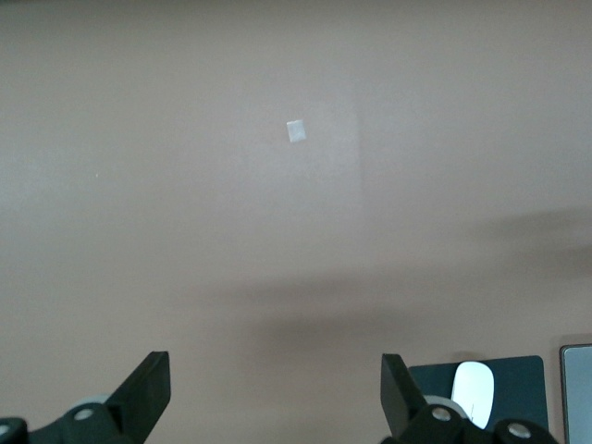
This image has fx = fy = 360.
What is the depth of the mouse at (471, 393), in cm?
53.1
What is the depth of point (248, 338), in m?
0.57
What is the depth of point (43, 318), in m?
0.59
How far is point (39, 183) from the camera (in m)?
0.57
